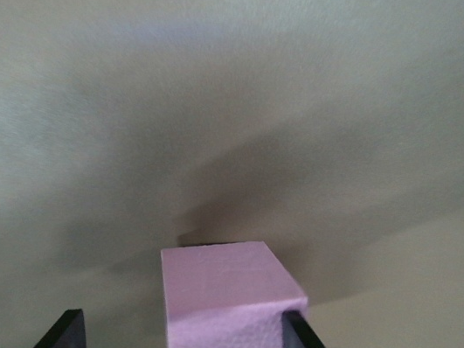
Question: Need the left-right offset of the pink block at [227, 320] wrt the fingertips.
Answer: Right by 1.9 centimeters.

